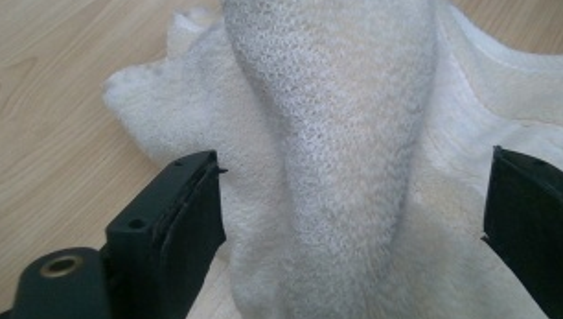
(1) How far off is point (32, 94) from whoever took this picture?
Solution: From the look of it, point (32, 94) is 0.250 meters from the camera.
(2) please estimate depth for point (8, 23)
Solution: The depth of point (8, 23) is 0.270 meters.
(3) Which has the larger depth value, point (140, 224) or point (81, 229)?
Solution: Between point (140, 224) and point (81, 229), the greater distance from the camera belongs to point (81, 229).
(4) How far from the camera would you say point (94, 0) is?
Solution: Relative to the camera, point (94, 0) sits at a depth of 0.273 meters.
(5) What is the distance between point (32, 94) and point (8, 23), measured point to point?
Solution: The segment joining point (32, 94) and point (8, 23) has a length of 0.060 meters.
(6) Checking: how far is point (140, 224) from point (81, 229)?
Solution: Measured in 3D, the distance from point (140, 224) to point (81, 229) is 0.170 meters.
